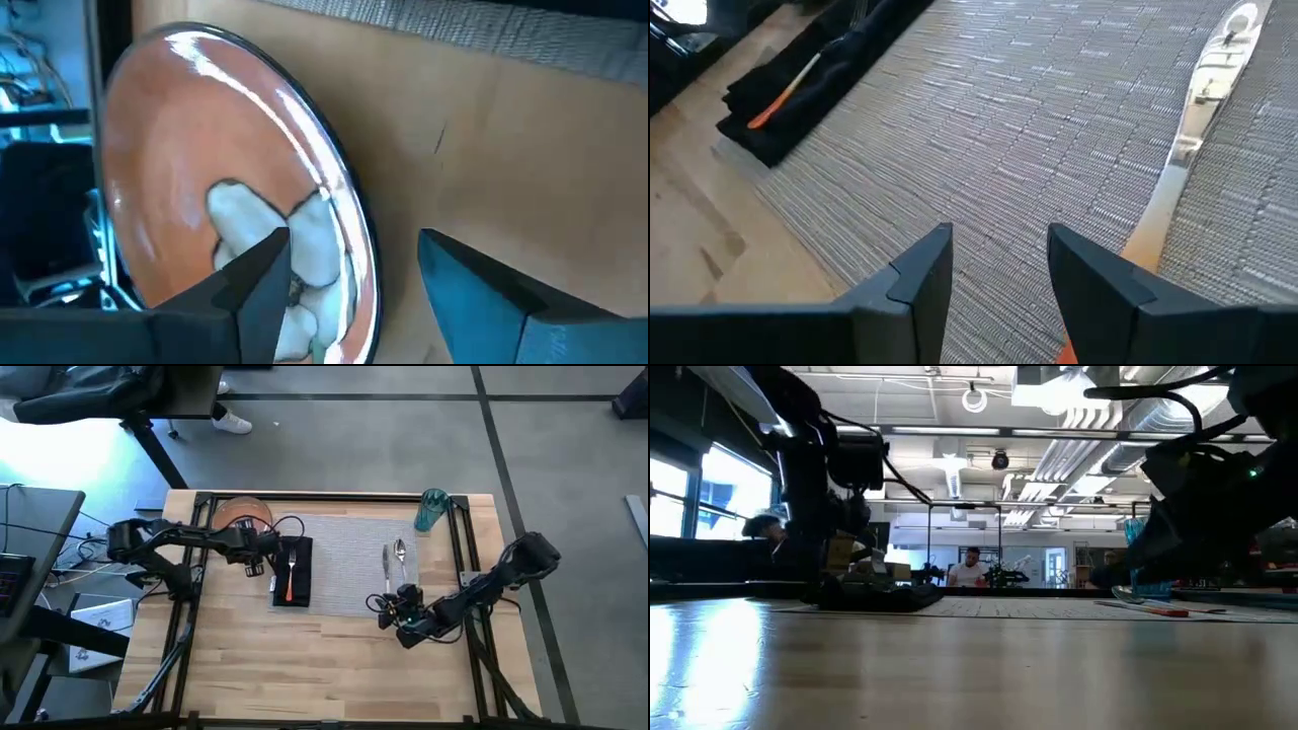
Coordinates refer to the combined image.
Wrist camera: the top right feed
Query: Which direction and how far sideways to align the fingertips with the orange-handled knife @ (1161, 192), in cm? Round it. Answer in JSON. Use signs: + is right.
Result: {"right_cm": 7}
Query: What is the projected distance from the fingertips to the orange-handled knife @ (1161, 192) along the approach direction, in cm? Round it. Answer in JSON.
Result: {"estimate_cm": 3}
